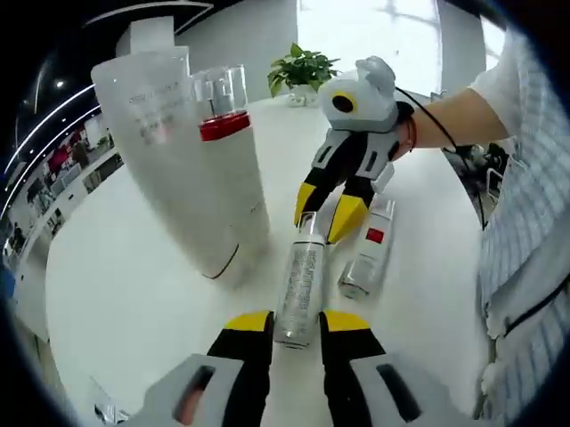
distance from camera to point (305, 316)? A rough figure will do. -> 0.12 m
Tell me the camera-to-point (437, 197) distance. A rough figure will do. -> 0.25 m
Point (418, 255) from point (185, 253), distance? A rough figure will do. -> 0.23 m
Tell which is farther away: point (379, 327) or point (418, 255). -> Point (418, 255)
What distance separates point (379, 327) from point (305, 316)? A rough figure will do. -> 0.07 m
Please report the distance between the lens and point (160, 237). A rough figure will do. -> 0.22 m
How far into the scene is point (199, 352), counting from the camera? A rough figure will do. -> 0.12 m
